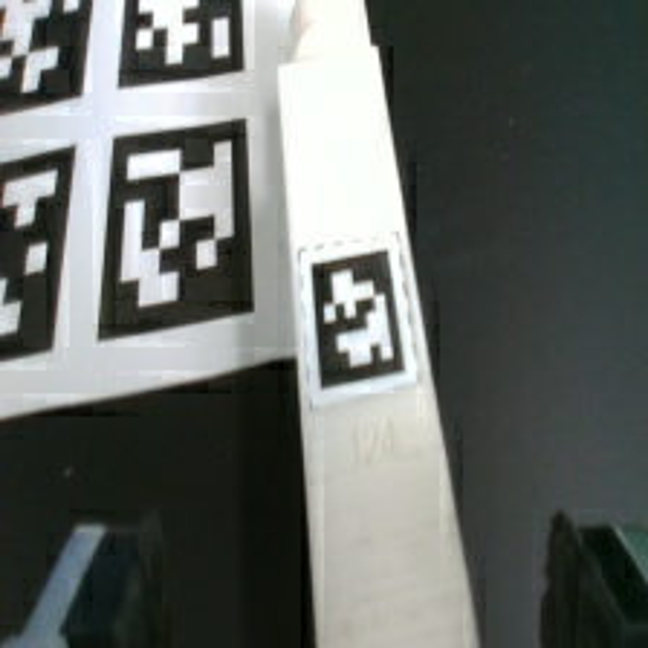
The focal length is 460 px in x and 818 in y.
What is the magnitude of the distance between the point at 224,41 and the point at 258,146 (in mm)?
35

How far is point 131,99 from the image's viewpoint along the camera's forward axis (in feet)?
0.560

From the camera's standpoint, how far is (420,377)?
4.01 inches

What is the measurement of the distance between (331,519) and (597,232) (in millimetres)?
112

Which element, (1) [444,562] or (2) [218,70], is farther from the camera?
(2) [218,70]

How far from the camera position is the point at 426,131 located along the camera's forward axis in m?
0.165

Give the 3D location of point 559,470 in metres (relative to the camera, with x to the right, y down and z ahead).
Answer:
(0.063, 0.023, 0.126)

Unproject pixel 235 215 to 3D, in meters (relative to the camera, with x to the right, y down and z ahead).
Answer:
(-0.031, -0.020, 0.154)

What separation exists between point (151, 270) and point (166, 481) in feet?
0.137

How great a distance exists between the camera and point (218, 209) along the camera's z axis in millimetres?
155

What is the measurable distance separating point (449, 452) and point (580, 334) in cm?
4.7

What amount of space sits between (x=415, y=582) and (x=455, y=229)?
82mm

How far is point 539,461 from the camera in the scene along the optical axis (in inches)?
5.00

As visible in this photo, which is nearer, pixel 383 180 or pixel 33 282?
pixel 383 180

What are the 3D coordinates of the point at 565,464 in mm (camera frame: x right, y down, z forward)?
(65, 23, 127)

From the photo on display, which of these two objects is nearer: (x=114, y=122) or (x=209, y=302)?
(x=209, y=302)

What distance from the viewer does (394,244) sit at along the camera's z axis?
114 millimetres

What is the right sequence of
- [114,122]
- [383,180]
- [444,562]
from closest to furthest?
[444,562] < [383,180] < [114,122]

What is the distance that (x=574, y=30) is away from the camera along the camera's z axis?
180mm

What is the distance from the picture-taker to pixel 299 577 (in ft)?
0.387

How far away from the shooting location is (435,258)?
14.8 cm

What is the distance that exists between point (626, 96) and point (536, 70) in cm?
3.2

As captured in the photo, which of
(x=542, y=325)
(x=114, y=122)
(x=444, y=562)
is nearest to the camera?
(x=444, y=562)
